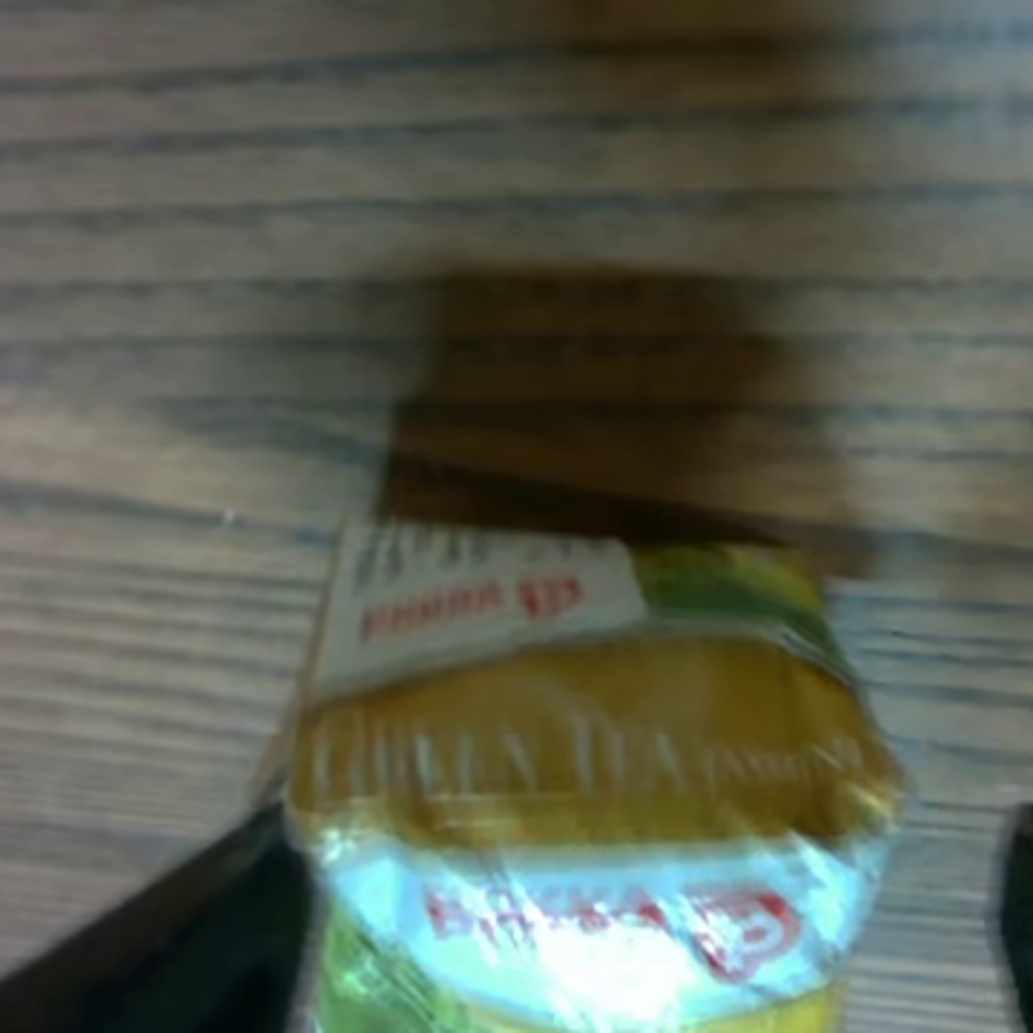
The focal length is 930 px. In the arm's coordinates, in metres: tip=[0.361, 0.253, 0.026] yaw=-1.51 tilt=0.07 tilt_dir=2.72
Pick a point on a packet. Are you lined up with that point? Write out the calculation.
Packet: pixel (595, 779)
Spot straight below the gripper: (652, 853)
Gap right in the picture ≈ -0.005 m
Gap up in the picture ≈ 0.020 m
Picture right, in the arm's axes = (cos(yaw), sin(yaw)) = (cos(-1.51), sin(-1.51)) = (0.061, -0.998)
Picture up, in the arm's axes = (-sin(yaw), cos(yaw)) = (0.998, 0.061)
Move = gap right * picture right + gap up * picture up = -0.005 * (0.061, -0.998) + 0.020 * (0.998, 0.061) = (0.020, 0.006) m
New position = tip + move = (0.361, 0.253) + (0.020, 0.006) = (0.381, 0.259) m
Distance to move = sqrt(0.020^2 + 0.006^2) = 0.021 m
Lined up (within 0.02 m)? 0.021 >= 0.02, so no
